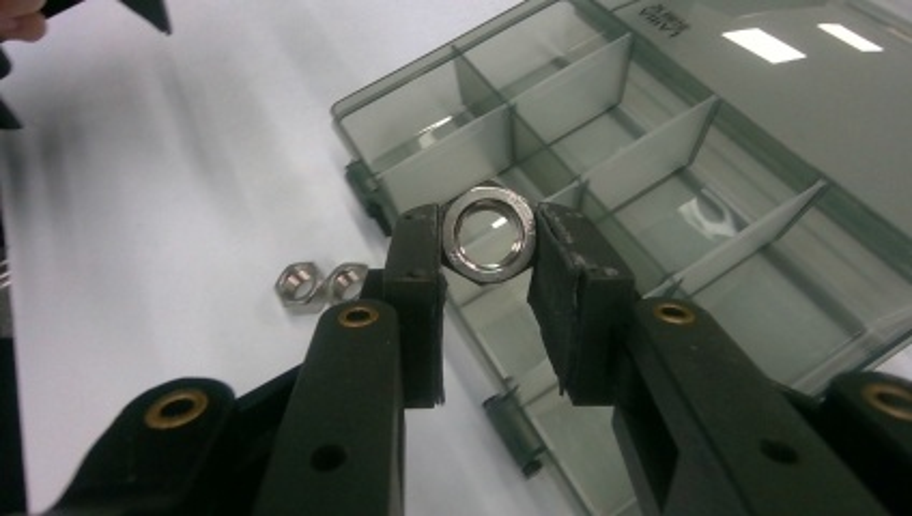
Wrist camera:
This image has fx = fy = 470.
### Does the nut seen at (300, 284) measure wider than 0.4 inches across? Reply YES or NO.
YES.

